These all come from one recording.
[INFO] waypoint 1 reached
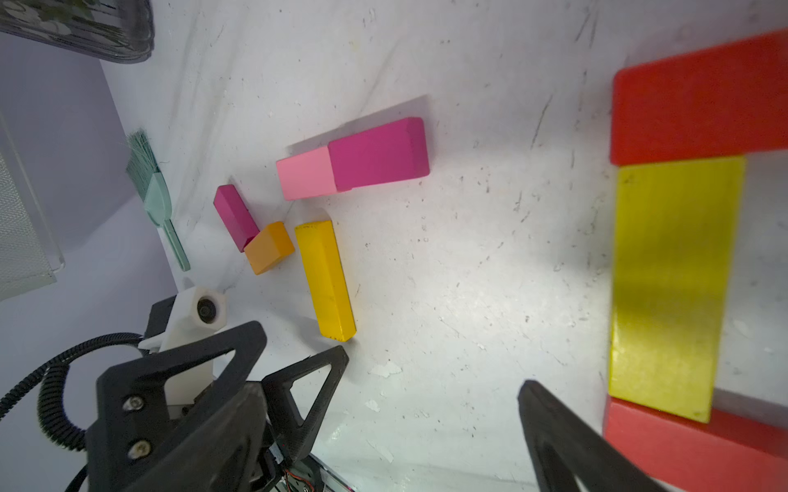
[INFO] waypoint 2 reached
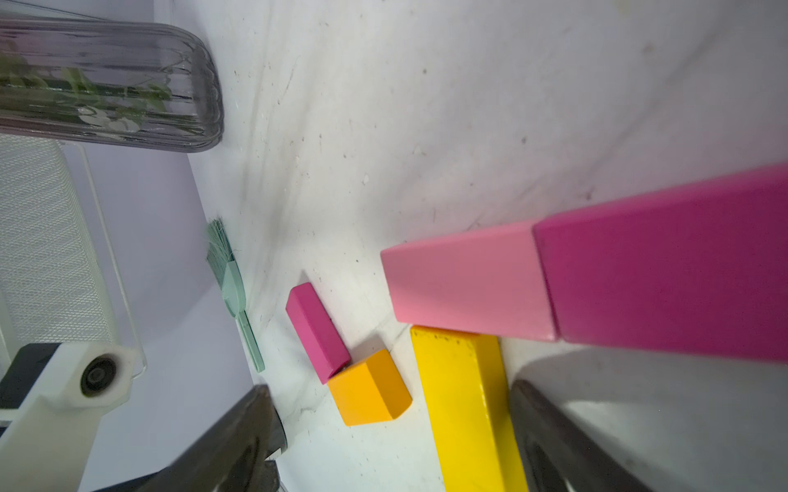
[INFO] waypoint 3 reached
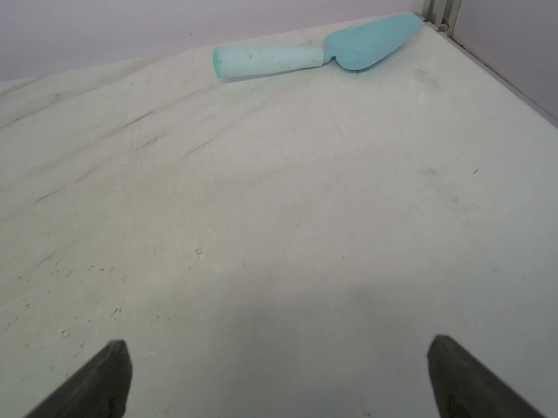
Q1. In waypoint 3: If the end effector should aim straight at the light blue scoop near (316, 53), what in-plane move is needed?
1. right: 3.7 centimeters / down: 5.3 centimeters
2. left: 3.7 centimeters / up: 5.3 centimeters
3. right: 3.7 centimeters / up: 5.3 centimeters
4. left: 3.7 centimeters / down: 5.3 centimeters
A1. 3.

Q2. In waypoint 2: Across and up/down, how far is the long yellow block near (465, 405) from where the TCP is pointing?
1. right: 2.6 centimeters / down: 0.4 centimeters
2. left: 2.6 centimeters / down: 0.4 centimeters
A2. 1.

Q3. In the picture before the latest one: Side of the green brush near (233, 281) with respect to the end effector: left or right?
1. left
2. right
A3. 1.

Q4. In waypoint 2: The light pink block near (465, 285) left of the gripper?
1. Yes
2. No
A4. 2.

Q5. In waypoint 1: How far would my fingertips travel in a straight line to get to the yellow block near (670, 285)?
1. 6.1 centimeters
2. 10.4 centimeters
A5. 2.

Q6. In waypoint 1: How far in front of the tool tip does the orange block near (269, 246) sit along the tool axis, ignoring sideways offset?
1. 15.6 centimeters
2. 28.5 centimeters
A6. 1.

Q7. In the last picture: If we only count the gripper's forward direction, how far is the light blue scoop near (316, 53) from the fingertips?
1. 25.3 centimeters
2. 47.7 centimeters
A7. 1.

